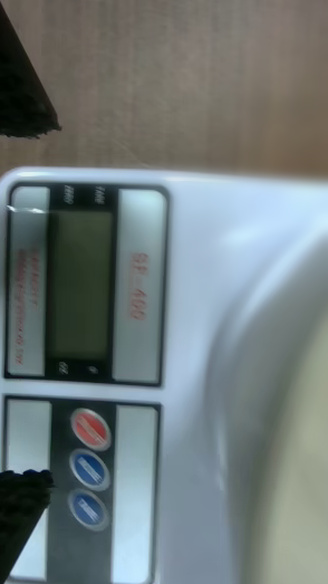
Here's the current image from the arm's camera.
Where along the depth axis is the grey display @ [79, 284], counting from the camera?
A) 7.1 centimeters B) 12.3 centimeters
B
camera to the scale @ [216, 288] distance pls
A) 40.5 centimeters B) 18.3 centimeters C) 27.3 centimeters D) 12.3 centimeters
D
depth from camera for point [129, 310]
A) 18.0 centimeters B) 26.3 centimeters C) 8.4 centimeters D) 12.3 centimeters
D
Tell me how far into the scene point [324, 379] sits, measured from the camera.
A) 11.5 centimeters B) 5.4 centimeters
A
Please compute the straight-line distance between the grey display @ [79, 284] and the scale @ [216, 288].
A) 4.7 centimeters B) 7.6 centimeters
A
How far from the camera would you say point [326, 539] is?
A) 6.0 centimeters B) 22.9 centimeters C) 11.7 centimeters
C
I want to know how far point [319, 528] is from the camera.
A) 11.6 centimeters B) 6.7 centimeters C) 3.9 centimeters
A
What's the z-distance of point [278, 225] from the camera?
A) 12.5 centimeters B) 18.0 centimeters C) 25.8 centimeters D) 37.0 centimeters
A
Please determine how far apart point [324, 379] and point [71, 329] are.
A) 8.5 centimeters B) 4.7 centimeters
A
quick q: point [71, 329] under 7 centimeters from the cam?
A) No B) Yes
A
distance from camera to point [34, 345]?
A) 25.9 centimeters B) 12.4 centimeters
B
